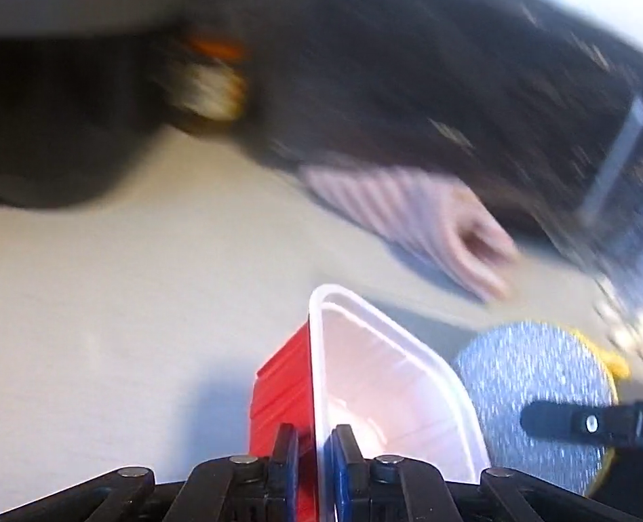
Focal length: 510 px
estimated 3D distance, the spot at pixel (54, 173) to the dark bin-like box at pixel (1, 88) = 9.5 centimetres
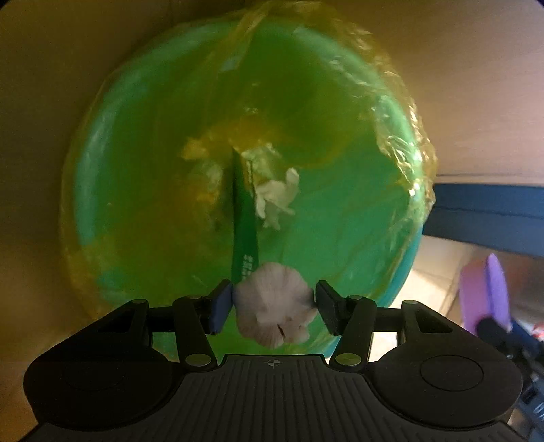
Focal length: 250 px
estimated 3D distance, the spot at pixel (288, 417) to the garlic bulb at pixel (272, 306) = 8.2 centimetres
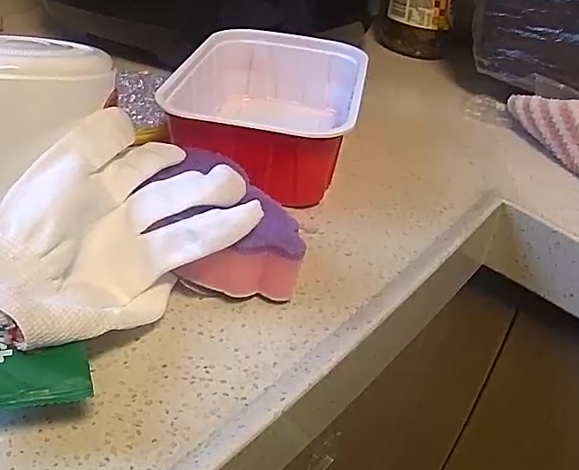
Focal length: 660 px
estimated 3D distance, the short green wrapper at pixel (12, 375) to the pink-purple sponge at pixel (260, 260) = 12.9 centimetres
